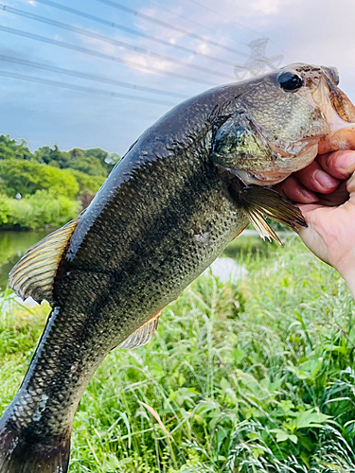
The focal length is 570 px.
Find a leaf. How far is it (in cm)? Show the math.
Location: (311, 419)
Edges: (295, 421), (330, 417)
Size in the image = √((330 − 295)² + (421 − 417)²) = 35 px
True size ≈ 6.0 cm
Distance = focal length × true size / size in the image = 570 × 6.0 / 35 = 97.7 cm
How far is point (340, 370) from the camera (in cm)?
111.5
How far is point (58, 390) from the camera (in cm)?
73.2
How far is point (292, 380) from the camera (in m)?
1.144
